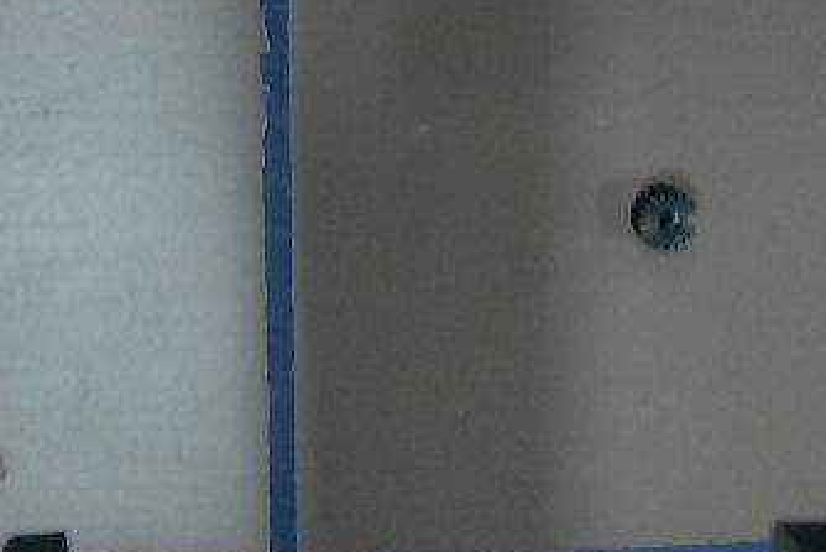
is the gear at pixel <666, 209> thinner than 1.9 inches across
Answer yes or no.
Yes.
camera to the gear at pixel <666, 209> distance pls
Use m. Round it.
I'd say 0.40 metres.
